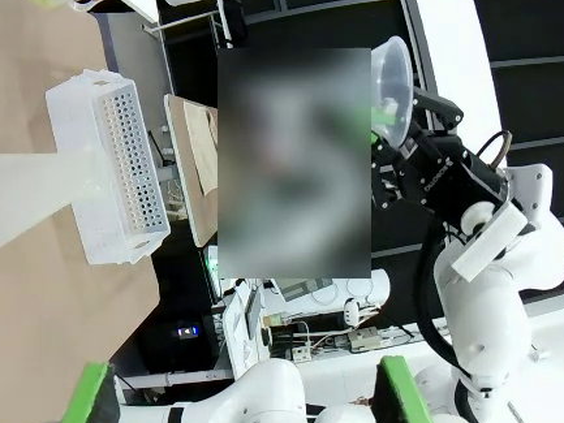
### Less than 11 feet from the camera: is that where point (280, 38) is? (yes/no)
no

### In terms of distance to the camera, which is greater: point (534, 224) or point (231, 286)?
point (231, 286)

### How much distance separates the camera from point (3, 422)?
approx. 1.3 feet

### How far does point (328, 331) lie from the point of view of this shot?
approx. 14.9 feet

### What's the z-distance of point (5, 90) from the camera?
approx. 1.7 feet

### Please give distance of point (203, 384) from point (328, 331).
approx. 7.8 feet

### Where along the depth axis is point (203, 384), counting from the camera?
approx. 7.7 feet

